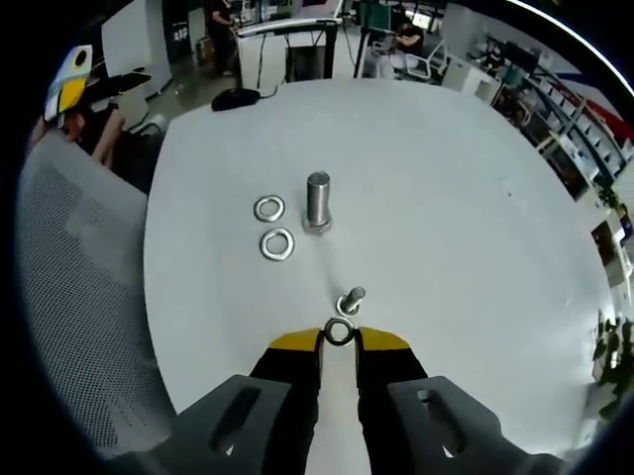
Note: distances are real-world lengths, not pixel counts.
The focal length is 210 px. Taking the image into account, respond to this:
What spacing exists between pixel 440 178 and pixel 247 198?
0.908 feet

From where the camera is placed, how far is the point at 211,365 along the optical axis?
14.4 centimetres

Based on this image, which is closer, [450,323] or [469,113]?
[450,323]

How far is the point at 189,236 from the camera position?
20.5 centimetres

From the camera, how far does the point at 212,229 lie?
0.695ft

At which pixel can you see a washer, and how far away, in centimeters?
(339,332), 17.0 centimeters

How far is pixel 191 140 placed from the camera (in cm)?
29.4

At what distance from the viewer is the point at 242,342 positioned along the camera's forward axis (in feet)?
0.52

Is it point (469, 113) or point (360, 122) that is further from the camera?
point (469, 113)

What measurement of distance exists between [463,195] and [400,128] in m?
0.17

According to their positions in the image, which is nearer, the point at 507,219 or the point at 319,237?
the point at 319,237

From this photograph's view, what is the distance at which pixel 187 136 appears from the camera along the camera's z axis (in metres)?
0.30

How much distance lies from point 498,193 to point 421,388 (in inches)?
15.54

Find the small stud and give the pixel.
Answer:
(351, 298)

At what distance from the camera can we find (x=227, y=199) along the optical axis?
0.764 feet

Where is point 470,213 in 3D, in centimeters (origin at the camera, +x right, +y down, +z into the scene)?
(20.4, -3.4, 25.5)

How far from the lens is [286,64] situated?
4.844ft

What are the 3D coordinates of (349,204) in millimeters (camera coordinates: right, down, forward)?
(22, -37, 241)

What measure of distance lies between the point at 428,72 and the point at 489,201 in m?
2.36
